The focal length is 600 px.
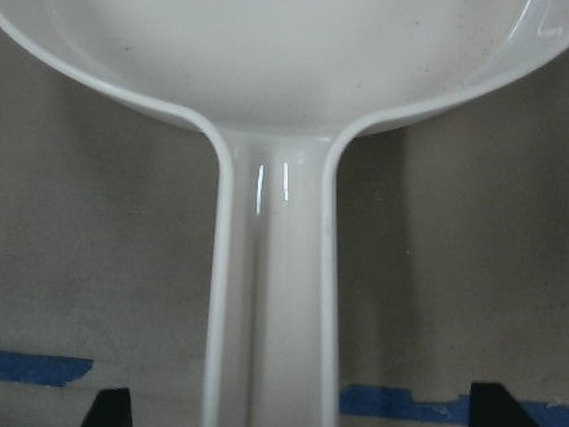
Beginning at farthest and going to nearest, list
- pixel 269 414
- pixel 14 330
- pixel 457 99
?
pixel 14 330
pixel 457 99
pixel 269 414

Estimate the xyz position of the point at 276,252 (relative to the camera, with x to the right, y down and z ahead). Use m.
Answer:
(-0.002, 0.009, 0.145)

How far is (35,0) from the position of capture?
20.8cm

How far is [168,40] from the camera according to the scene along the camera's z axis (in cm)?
22.3

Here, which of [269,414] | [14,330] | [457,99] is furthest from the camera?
[14,330]

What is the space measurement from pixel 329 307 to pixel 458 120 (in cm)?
11.5

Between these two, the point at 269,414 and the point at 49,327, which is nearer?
the point at 269,414

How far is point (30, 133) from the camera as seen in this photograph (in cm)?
22.1

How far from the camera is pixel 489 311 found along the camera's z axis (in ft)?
0.702

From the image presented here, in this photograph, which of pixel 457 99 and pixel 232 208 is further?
pixel 457 99

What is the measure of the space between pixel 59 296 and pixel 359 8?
0.153 metres

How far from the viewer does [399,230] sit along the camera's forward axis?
0.217 metres

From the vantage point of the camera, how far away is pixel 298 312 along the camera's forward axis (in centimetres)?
14.1

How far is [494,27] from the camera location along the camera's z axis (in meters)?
0.219

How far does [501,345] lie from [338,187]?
0.254 feet

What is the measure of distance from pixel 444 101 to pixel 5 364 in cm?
17.2

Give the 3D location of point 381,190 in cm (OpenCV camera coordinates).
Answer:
(3.5, -0.8, 21.9)

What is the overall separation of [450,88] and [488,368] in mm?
98

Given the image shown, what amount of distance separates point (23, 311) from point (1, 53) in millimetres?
100

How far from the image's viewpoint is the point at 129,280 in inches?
8.46

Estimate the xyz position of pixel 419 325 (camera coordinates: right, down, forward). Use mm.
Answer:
(47, 39, 213)

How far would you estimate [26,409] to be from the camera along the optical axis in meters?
0.209

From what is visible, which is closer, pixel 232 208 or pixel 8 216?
pixel 232 208
